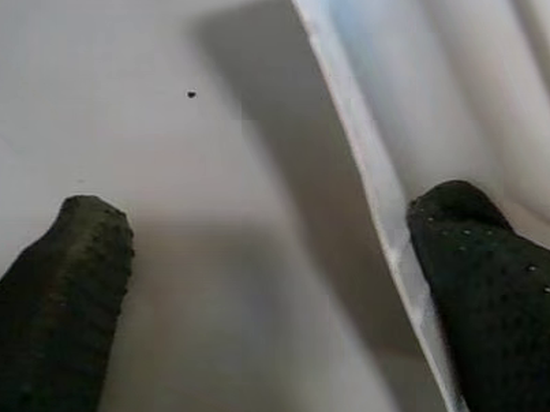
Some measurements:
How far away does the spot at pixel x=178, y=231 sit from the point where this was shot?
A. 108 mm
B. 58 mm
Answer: A
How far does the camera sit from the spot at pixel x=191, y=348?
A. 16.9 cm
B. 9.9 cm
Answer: B
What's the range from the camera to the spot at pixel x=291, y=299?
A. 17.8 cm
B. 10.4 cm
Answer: B
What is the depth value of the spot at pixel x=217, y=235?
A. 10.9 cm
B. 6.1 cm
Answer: A
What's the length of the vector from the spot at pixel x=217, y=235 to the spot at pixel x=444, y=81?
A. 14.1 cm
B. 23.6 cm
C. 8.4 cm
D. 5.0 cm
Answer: D
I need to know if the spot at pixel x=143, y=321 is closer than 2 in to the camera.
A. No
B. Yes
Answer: A
